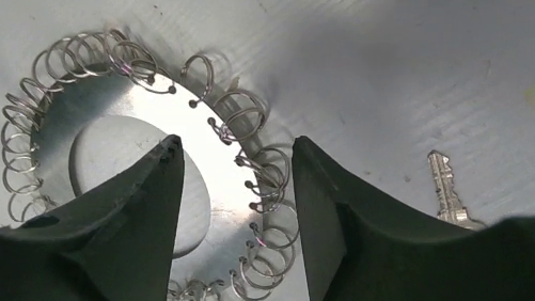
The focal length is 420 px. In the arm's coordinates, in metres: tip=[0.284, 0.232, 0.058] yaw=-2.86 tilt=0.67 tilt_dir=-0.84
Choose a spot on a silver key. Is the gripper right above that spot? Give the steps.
Silver key: at (452, 211)
Where the gripper would land: (269, 108)
Error right in the picture ≈ 0.081 m
Error up in the picture ≈ -0.037 m
Picture right, in the arm's axes = (cos(yaw), sin(yaw)) = (cos(-2.86), sin(-2.86)) = (-0.961, -0.278)
Picture up, in the arm's axes = (-sin(yaw), cos(yaw)) = (0.278, -0.961)
Move = error right · picture right + error up · picture up = 0.081 · (-0.961, -0.278) + (-0.037) · (0.278, -0.961) = (-0.088, 0.013) m
New position = tip + move = (0.284, 0.232) + (-0.088, 0.013) = (0.196, 0.245) m
Distance to move = √((-0.088)² + 0.013²) = 0.089 m
Lined up (within 0.02 m)? 0.089 ≥ 0.02, so no
